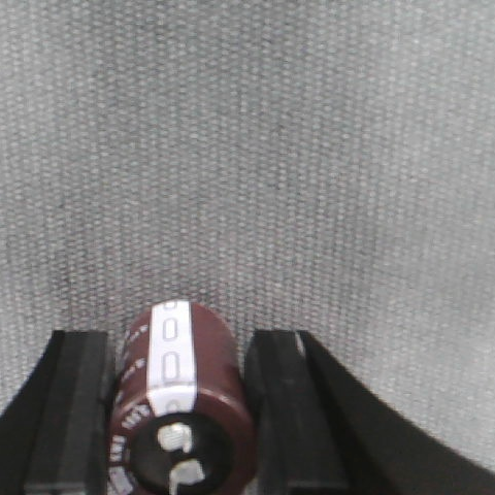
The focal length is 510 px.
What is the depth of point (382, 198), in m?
0.119
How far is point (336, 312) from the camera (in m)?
0.126
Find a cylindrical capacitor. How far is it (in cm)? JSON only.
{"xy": [182, 425], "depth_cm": 8.7}
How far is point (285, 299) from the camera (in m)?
0.126
